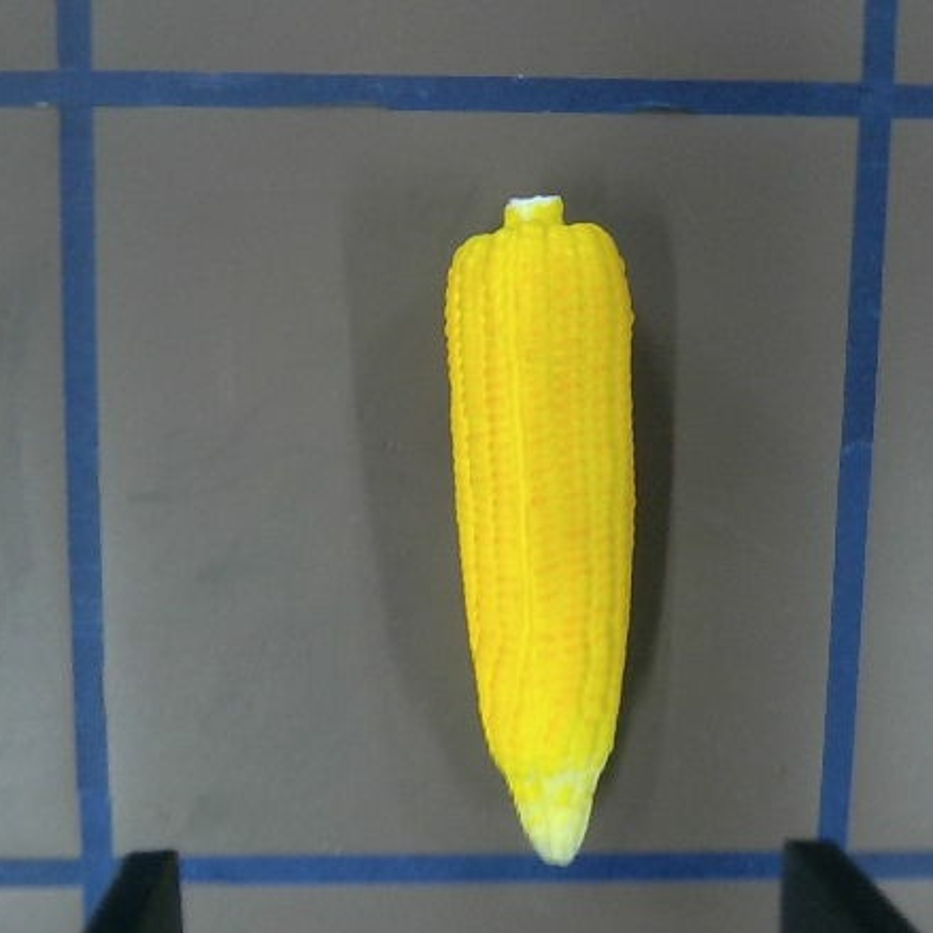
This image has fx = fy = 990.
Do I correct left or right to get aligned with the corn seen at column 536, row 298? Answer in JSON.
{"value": "right"}

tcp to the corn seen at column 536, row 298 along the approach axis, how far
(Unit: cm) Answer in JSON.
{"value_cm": 10.1}

